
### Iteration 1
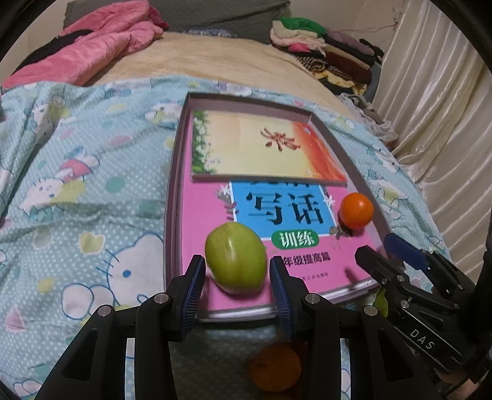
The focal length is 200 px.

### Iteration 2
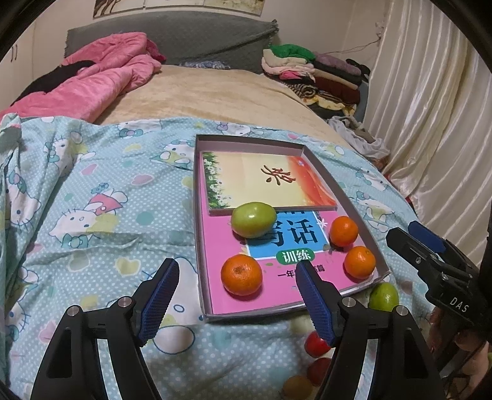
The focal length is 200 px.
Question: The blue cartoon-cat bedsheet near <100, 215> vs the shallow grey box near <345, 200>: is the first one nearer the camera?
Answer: Yes

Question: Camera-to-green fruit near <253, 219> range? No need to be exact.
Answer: 0.21 m

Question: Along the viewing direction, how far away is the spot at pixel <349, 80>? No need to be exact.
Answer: 1.39 m

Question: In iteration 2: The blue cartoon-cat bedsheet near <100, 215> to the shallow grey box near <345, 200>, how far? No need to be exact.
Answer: 0.35 m

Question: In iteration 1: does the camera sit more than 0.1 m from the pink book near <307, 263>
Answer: Yes

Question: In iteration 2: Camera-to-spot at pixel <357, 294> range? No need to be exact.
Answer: 0.19 m

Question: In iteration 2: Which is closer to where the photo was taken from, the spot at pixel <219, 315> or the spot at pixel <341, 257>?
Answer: The spot at pixel <219, 315>

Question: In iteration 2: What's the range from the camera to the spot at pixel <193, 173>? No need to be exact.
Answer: 0.25 m

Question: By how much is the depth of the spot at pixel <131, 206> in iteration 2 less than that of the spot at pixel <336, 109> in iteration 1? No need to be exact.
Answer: 0.30 m

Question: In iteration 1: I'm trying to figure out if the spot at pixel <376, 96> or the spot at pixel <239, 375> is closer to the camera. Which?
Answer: The spot at pixel <239, 375>

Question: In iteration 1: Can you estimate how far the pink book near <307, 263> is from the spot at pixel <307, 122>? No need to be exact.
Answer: 0.27 m

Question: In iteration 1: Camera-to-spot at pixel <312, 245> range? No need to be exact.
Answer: 0.18 m

